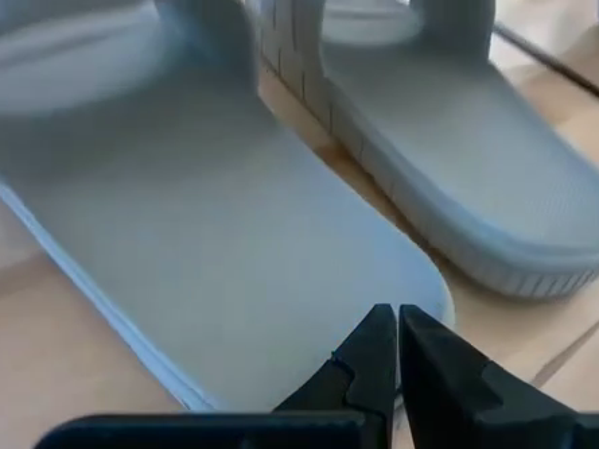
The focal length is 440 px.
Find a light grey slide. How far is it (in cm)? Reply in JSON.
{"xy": [232, 256], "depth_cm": 13.6}
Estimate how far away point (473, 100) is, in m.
0.20
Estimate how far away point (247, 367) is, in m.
0.12
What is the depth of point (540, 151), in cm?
18.5
